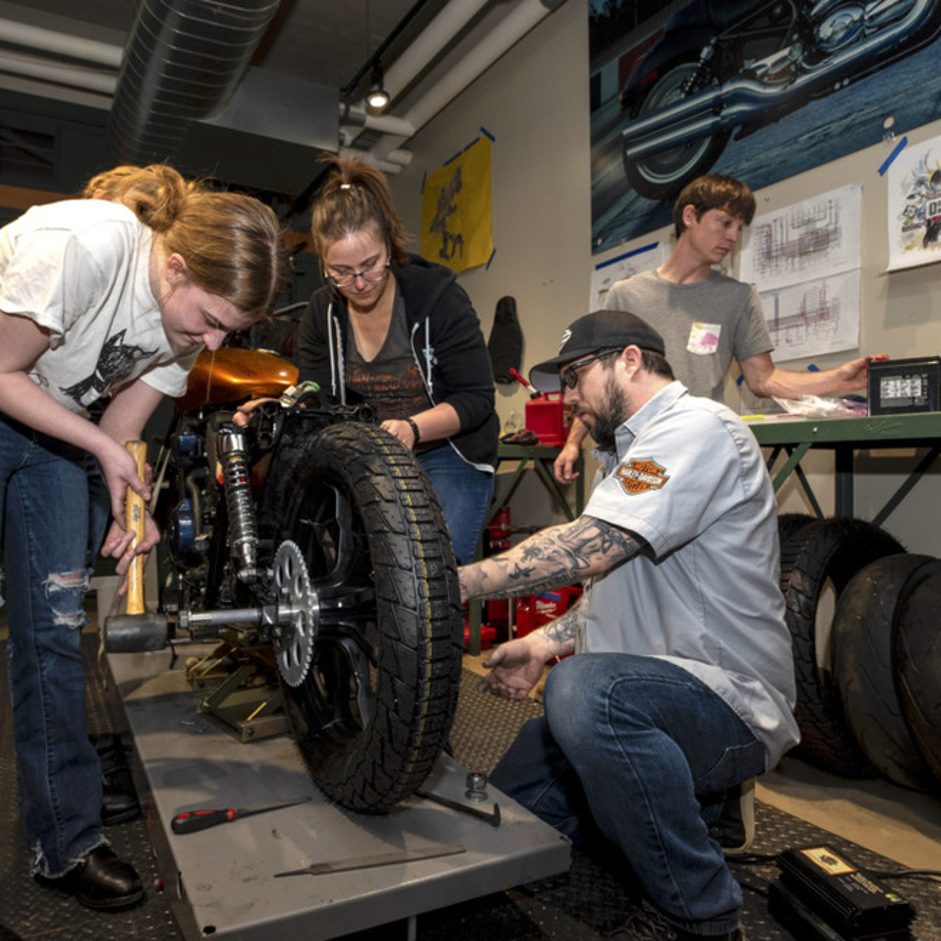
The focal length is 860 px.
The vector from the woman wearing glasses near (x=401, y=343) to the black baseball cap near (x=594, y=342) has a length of 0.53 meters.
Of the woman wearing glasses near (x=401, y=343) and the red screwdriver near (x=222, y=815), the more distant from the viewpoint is the woman wearing glasses.
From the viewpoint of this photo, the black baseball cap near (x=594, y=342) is 1.52 meters away.
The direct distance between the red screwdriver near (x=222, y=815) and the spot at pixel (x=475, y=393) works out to 1.01 meters.
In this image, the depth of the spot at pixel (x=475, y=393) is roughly 1.88 meters.
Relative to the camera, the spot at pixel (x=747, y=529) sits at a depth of 1.34 meters.
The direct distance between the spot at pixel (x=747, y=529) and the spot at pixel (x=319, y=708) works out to 0.77 meters.
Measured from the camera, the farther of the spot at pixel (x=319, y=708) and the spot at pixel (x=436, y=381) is the spot at pixel (x=436, y=381).
